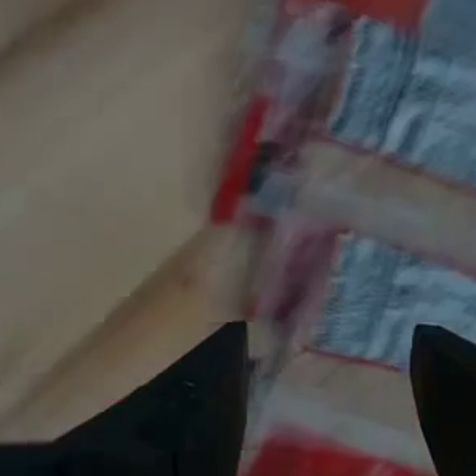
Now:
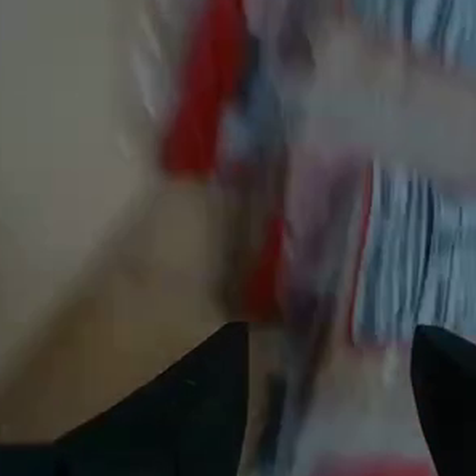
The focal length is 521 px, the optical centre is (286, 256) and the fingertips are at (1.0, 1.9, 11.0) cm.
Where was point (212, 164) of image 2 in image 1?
[233, 222]
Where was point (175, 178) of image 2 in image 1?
[218, 227]
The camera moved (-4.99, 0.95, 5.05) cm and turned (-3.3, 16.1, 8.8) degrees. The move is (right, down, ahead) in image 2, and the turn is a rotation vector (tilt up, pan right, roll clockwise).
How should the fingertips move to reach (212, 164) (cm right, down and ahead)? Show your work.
In image 1: (233, 222)
Lens distortion: small
Without the rotation = (233, 222) rotated by (3.3, -16.1, -8.8) degrees = (69, 209)
Shift in x = 69 - 212 = -143 px
Pixels from centre = 69 - 286 = -217 px
Depth = (focal length * move right - pixels from centre * move ahead) / shift = (521 * (-4.99) - (-217) * 5.05) / (-143) = (-2599.79 - (-1095.85)) / (-143) = -1503.94 / (-143) = 10.5 cm
Right of the camera = (x - centre x) * depth / focal length = (212 - 286) * 10.5 / 521 = -1.5 cm
Down from the camera = (y - centre y) * depth / focal length = (164 - 256) * 10.5 / 521 = -1.9 cm
From the fingertips = (right, down, depth) - fingertips = (-1.5, -1.9, 10.5) - (1.0, 1.9, 11.0) = (-2.5, -3.8, -0.5) cm
Between the fingers? no
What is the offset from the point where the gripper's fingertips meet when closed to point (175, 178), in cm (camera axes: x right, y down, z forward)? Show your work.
In image 1: (218, 227)
Lens distortion: small
Without the rotation = (218, 227) rotated by (3.3, -16.1, -8.8) degrees = (52, 217)
Shift in x = 52 - 175 = -123 px
Pixels from centre = 52 - 286 = -234 px
Depth = (focal length * move right - pixels from centre * move ahead) / shift = (521 * (-4.99) - (-234) * 5.05) / (-123) = (-2599.79 - (-1181.7)) / (-123) = -1418.09 / (-123) = 11.5 cm
Right of the camera = (x - centre x) * depth / focal length = (175 - 286) * 11.5 / 521 = -2.5 cm
Down from the camera = (y - centre y) * depth / focal length = (178 - 256) * 11.5 / 521 = -1.7 cm
From the fingertips = (right, down, depth) - fingertips = (-2.5, -1.7, 11.5) - (1.0, 1.9, 11.0) = (-3.5, -3.6, 0.5) cm
Between the fingers? no
